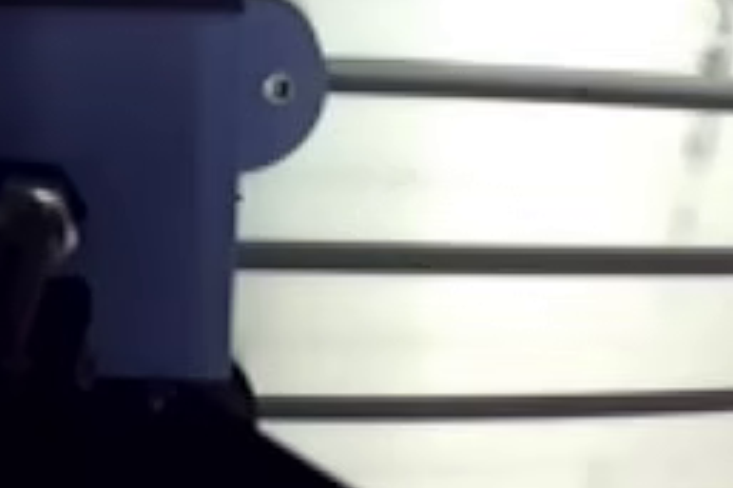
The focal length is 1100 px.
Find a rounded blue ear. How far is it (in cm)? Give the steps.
Pixel: (286, 69)
Opposite edges: (283, 1), (283, 155)
Span in pixels = 155 − 1 = 154 px
Actual span ≈ 3.7 cm
Distance from the camera = focal length × actual span ÷ span in pixels = 1100 × 3.7 ÷ 154 = 26.4 cm
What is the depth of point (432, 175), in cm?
27.0
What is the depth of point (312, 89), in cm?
25.0
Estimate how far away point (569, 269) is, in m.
0.287
